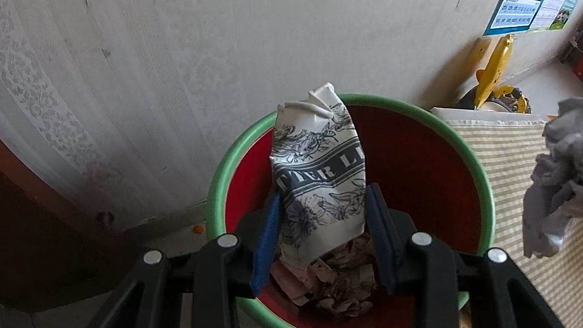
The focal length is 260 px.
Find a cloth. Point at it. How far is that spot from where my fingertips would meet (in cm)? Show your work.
Where the fingertips would meet: pixel (325, 194), depth ≈ 13.1 cm
Cloth: pixel (317, 158), depth ≈ 12.1 cm
Forward = object depth - fingertip depth = 12.1 - 13.1 = -1.0 cm
Right of the fingertips ≈ -0.4 cm
Down from the fingertips ≈ -2.0 cm
Distance = √(forward² + right² + down²) = √((-1.0)² + (-0.4)² + (-2.0)²) = 2.3 cm
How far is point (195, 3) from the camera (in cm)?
23.5
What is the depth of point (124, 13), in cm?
19.3
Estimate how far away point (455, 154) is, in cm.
23.3
